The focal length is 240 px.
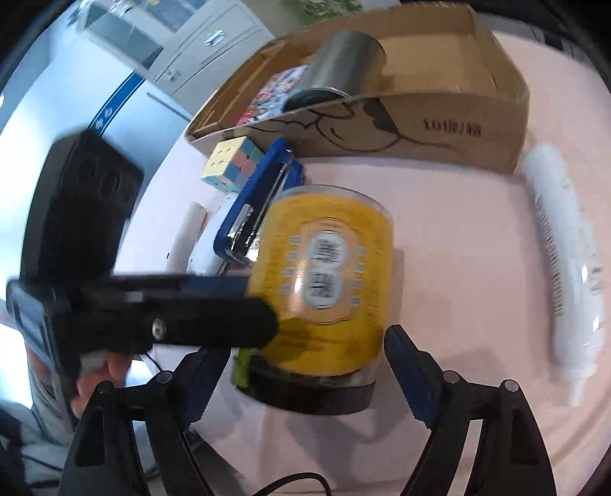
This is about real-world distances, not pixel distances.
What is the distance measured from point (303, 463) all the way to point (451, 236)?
23.1 centimetres

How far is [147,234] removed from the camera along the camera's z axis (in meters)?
0.49

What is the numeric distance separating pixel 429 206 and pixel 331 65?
0.16 meters

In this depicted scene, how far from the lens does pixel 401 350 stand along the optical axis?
95 millimetres

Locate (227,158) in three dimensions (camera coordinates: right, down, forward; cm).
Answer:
(-9.2, -12.4, 24.5)

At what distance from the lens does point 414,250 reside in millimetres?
162

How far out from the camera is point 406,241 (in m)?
0.17

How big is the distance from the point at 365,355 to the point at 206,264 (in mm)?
207

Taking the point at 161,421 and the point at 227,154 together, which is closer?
the point at 161,421

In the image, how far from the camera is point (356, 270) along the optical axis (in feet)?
0.38

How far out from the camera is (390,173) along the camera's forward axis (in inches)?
7.46

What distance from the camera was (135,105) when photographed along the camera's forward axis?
869 millimetres

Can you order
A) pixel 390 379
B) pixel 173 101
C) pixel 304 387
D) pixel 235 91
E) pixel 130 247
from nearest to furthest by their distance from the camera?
pixel 304 387
pixel 390 379
pixel 235 91
pixel 130 247
pixel 173 101

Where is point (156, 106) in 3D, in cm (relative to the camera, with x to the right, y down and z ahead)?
(-91.2, -96.6, 97.5)

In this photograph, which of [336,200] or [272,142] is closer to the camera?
[336,200]

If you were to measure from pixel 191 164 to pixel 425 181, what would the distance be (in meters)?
0.49

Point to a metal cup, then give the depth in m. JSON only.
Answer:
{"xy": [344, 73], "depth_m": 0.166}

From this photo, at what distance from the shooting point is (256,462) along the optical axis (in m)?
0.18

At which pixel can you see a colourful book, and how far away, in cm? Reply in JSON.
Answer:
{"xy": [271, 95], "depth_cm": 28.3}
